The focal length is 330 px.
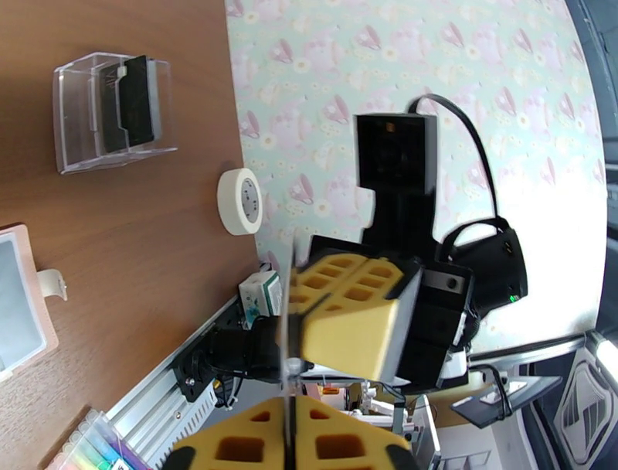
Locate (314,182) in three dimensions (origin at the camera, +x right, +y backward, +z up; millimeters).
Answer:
(43, -678, 130)

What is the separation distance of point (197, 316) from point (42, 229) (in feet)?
0.86

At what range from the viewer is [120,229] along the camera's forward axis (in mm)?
304

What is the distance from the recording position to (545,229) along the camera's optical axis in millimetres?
566

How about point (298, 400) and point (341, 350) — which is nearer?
point (298, 400)

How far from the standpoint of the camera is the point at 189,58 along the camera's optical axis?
432mm

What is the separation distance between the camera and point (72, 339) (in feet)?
0.73

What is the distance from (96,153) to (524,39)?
86.6 centimetres

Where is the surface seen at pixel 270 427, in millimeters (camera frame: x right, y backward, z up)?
(-5, -68, -44)

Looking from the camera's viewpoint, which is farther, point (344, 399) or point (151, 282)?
point (344, 399)

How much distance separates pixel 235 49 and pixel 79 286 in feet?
2.08

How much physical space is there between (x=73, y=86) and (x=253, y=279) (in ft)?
1.45

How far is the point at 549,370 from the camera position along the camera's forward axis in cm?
183.4

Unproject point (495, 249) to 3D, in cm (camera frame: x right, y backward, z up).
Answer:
(15.6, -21.5, -0.4)

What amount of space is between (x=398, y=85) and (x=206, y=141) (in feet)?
1.34

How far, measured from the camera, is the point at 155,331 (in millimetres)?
341

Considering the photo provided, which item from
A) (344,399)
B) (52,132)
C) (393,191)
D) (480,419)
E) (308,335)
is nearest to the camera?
(308,335)

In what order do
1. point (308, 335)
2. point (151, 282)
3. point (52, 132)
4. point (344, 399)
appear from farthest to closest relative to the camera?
1. point (344, 399)
2. point (151, 282)
3. point (52, 132)
4. point (308, 335)

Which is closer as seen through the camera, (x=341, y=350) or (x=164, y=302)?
(x=341, y=350)

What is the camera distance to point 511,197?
58.0cm

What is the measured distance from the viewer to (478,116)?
0.57 metres

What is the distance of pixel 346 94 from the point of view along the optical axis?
0.62 metres

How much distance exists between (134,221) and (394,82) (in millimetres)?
566
